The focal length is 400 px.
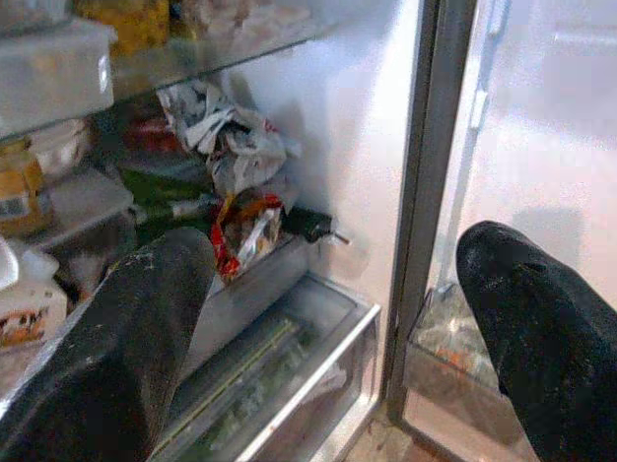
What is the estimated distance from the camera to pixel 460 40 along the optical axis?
351mm

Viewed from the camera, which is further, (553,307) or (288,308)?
(288,308)

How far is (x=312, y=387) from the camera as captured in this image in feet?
1.76

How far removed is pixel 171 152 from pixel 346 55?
10.43 inches

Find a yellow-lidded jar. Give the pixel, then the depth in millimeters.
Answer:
[15,184], 376 millimeters

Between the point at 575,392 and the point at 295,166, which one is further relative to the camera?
the point at 295,166

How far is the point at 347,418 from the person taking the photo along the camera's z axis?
76.5 centimetres

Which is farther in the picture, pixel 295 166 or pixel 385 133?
pixel 295 166

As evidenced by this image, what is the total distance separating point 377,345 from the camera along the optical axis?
0.69 metres

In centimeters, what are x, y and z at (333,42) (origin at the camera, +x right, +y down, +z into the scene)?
(2.8, -20.7, 43.7)

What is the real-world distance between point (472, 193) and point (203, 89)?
35.4cm

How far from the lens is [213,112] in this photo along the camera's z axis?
51.6cm

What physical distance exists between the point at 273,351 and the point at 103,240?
288 millimetres

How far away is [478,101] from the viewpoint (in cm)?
36.6

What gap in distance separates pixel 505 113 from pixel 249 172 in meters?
0.30

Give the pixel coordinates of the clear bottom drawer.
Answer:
(289,377)

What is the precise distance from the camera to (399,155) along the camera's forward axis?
0.47 meters

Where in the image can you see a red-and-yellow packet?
[242, 231]

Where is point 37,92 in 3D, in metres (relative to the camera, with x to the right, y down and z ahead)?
(-0.169, -0.087, 0.249)

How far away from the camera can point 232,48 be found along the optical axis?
37.5cm
